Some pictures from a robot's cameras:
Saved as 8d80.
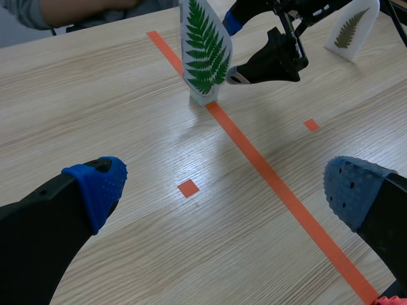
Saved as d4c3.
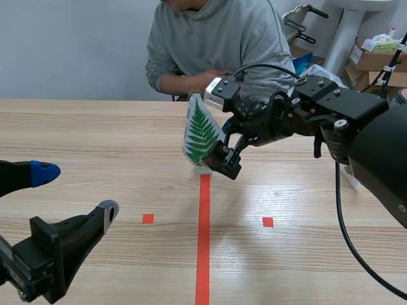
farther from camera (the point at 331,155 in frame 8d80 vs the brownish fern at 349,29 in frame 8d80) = the brownish fern at 349,29 in frame 8d80
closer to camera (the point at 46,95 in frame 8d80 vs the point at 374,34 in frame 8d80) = the point at 46,95 in frame 8d80
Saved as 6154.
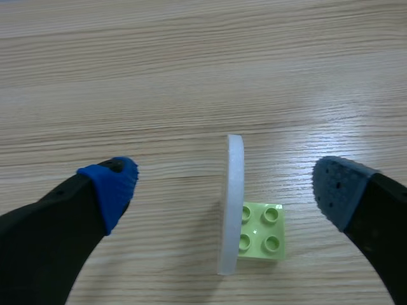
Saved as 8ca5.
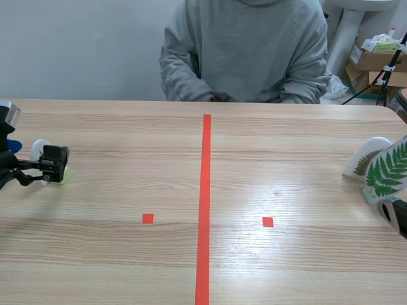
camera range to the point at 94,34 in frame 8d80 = 43.7 centimeters
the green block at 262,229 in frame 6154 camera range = 15.4 centimeters
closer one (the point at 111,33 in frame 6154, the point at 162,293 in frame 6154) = the point at 162,293 in frame 6154
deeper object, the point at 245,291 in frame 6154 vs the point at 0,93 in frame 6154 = the point at 0,93 in frame 6154
